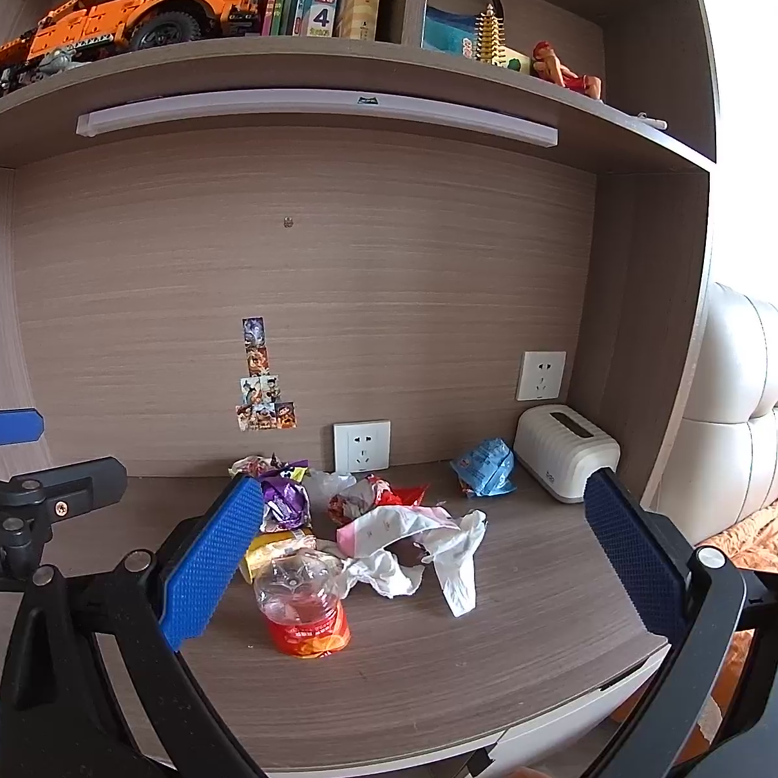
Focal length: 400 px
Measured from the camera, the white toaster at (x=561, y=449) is 21.5 in away.
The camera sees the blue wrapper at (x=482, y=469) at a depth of 21.2 in.
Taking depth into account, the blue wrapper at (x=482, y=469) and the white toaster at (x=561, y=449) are 4.7 in apart.
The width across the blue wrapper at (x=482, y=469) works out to 3.1 in.
